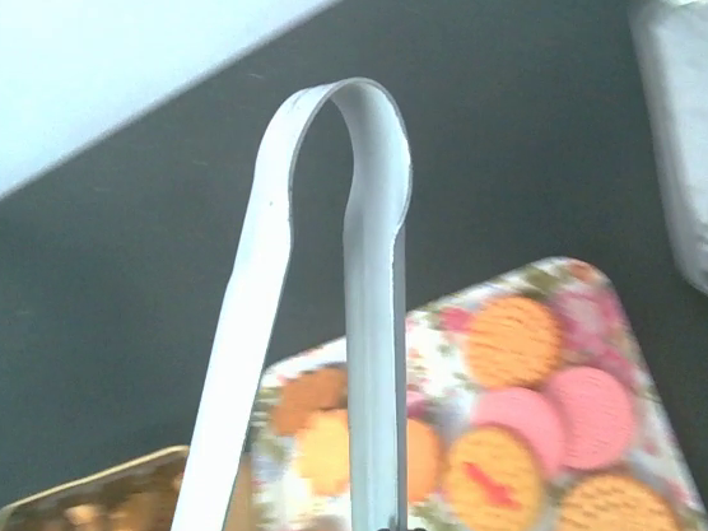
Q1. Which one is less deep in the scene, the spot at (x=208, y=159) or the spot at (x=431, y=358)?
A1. The spot at (x=431, y=358)

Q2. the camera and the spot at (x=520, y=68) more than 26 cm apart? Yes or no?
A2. Yes

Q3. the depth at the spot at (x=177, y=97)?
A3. ~57.1 cm

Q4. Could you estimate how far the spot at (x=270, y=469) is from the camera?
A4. ~31.9 cm

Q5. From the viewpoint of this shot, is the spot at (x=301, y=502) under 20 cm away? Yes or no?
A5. No

